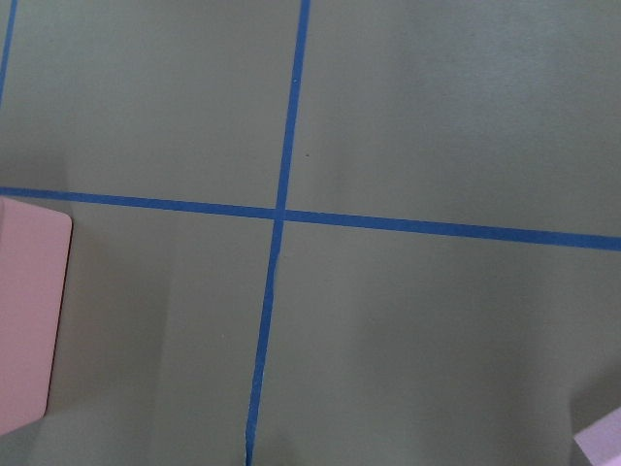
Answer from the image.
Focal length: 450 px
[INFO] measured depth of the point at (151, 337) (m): 0.446
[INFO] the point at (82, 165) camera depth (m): 0.496
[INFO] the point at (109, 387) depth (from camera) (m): 0.455
